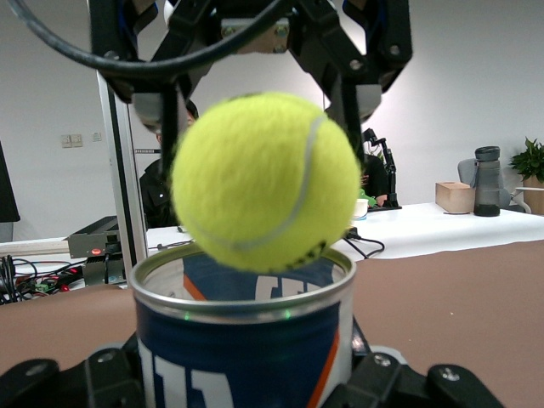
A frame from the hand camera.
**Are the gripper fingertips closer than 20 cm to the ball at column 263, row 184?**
yes

